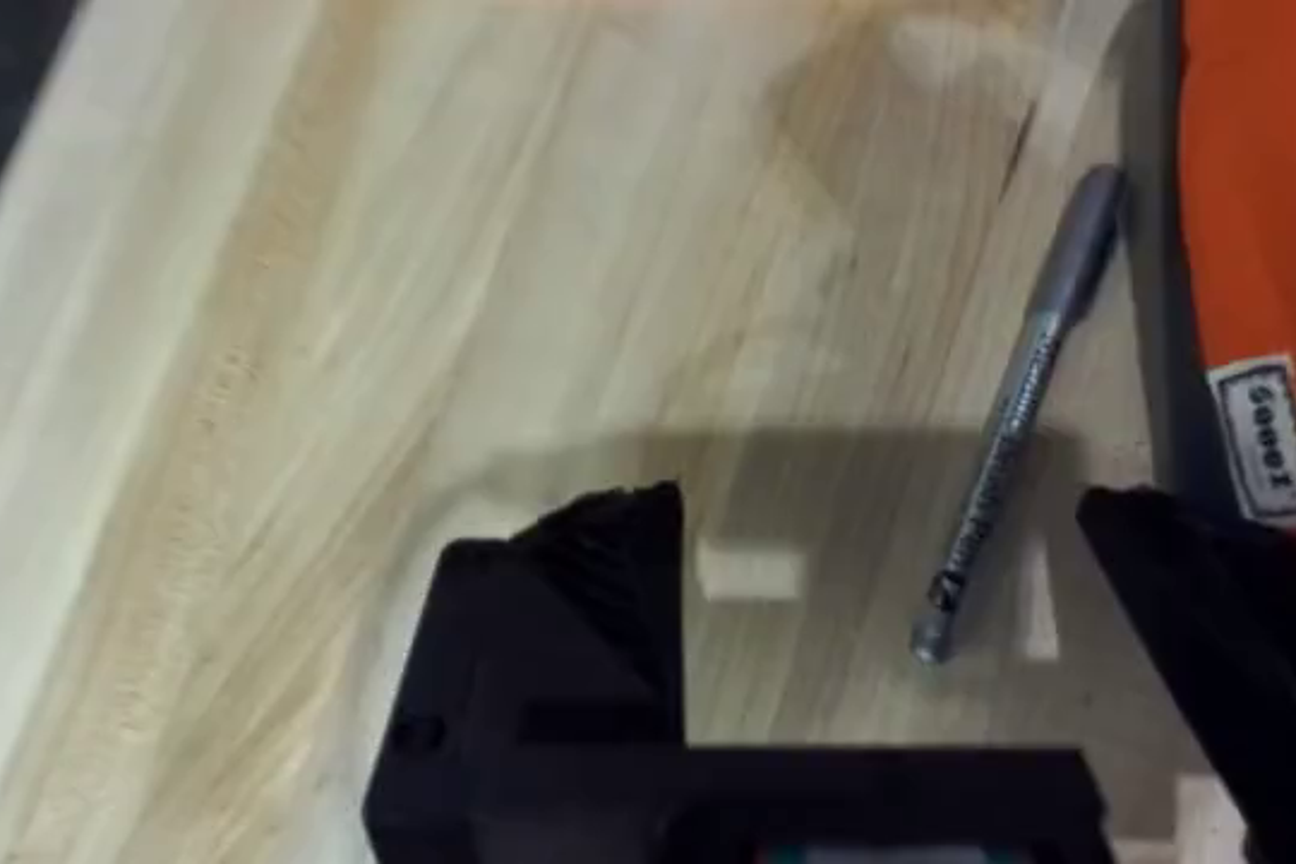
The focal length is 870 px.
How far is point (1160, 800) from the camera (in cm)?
22.1
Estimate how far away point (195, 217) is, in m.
0.28
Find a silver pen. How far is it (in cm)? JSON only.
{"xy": [1016, 433], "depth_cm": 23.6}
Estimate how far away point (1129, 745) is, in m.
0.22
